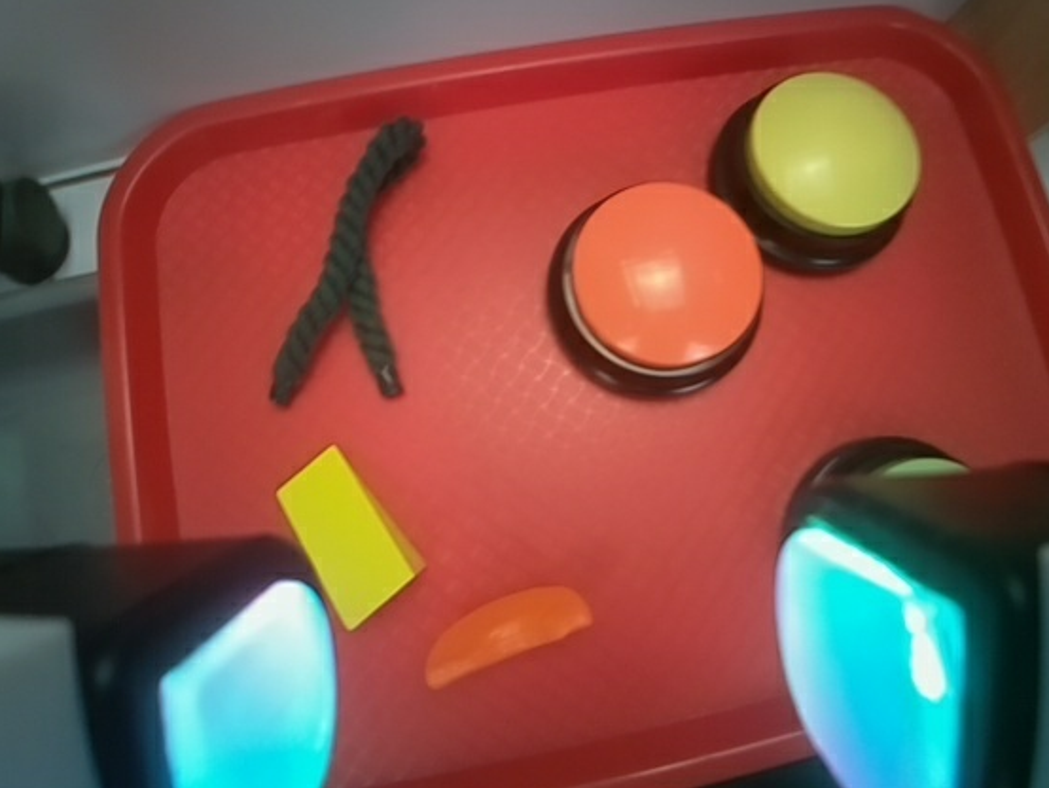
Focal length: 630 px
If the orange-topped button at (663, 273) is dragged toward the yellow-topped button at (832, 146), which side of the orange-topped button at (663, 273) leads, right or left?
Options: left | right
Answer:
right
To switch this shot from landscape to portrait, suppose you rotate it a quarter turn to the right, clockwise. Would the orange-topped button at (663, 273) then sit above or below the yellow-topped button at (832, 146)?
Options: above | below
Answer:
above
